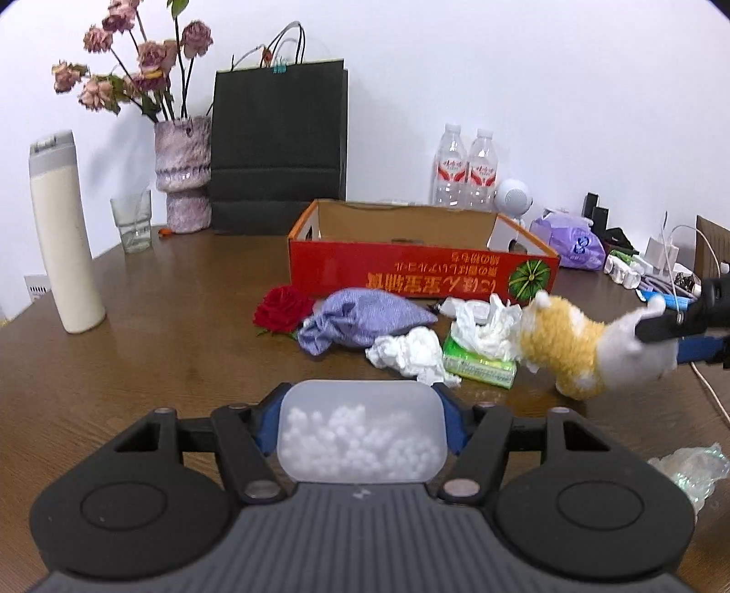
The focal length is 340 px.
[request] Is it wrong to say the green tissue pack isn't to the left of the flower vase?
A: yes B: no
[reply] B
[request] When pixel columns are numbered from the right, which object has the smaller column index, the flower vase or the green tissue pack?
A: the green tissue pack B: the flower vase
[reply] A
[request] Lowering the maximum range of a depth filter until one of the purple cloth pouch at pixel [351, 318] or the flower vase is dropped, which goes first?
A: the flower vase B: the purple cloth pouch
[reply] A
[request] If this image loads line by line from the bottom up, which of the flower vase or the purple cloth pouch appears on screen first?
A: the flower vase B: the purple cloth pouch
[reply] B
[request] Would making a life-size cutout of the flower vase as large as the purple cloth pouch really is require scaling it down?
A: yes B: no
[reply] A
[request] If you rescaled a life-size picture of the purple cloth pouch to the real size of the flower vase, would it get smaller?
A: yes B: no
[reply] B
